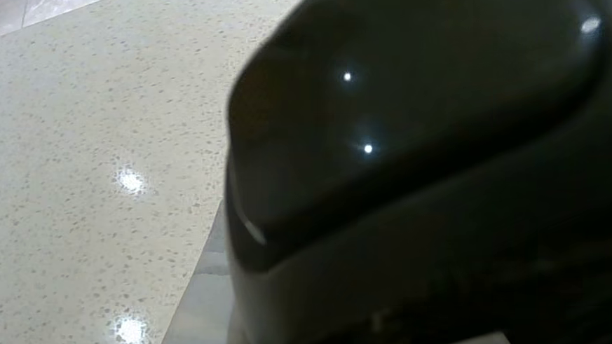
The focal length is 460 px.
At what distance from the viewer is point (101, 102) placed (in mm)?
407

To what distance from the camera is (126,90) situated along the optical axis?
1.334 ft

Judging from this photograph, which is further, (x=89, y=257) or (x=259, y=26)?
(x=259, y=26)

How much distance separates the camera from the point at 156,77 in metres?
0.41

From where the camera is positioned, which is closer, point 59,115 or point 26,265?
point 26,265

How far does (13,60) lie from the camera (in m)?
0.47

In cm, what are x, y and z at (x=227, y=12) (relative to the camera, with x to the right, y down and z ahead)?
(-7.4, -14.6, 42.4)

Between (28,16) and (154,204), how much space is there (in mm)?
2352

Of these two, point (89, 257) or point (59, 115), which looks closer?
point (89, 257)

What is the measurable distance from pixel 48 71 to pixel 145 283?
27.1cm

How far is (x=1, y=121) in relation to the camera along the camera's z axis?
0.43m

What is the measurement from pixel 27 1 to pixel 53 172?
93.35 inches

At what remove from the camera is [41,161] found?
0.39 meters

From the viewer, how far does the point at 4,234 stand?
0.36m

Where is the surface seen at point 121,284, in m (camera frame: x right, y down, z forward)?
(-0.133, 0.080, 0.311)

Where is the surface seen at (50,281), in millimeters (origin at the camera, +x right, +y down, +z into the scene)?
(-195, 84, 326)

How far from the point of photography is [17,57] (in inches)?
18.66

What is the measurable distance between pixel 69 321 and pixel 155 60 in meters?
0.24

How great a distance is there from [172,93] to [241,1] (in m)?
0.11

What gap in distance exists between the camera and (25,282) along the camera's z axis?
33.1 centimetres

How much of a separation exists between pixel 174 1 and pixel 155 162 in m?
0.19

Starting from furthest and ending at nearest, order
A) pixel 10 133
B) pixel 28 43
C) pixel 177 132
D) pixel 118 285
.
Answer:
pixel 28 43 → pixel 10 133 → pixel 177 132 → pixel 118 285

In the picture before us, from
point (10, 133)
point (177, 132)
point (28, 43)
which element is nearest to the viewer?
point (177, 132)
